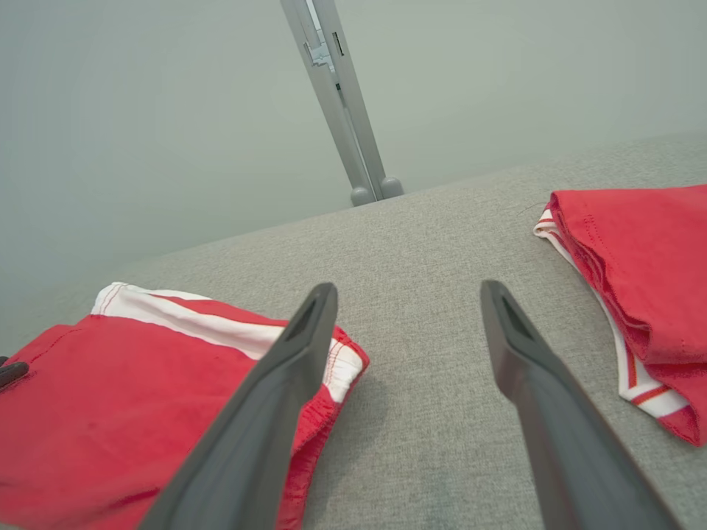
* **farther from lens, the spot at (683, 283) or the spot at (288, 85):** The spot at (288, 85).
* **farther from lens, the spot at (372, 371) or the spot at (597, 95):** The spot at (597, 95).
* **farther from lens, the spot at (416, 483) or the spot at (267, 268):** The spot at (267, 268).
